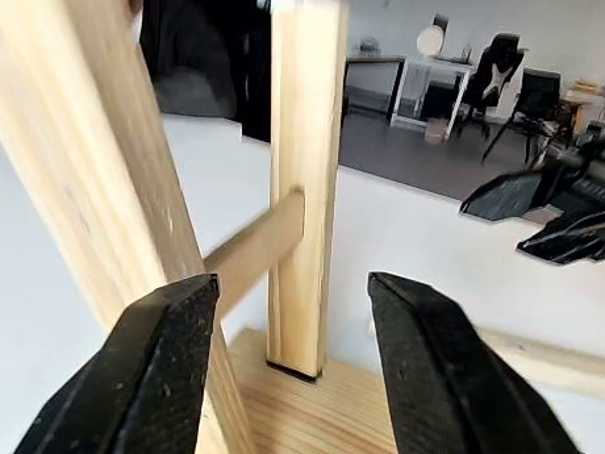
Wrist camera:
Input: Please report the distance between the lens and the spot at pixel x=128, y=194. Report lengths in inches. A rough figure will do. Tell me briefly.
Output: About 4 in from the camera.
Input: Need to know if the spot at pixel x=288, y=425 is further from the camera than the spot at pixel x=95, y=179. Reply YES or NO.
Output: YES
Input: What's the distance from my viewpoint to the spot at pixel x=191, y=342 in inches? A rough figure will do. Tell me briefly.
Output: I'd estimate 3 in.
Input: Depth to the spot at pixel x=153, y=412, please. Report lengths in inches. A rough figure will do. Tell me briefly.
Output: I'd estimate 2 in.
